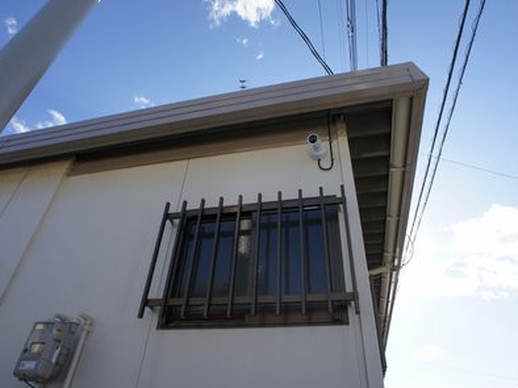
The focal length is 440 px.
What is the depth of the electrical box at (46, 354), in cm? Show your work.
Opposite edges: (61, 319), (34, 383)
Actual size ≈ 37.2 cm
Size in pixels = √((61 − 34)² + (383 − 319)²) = 69 px
Distance = focal length × actual size ÷ size in pixels = 440 × 37.2 ÷ 69 = 237.2 cm
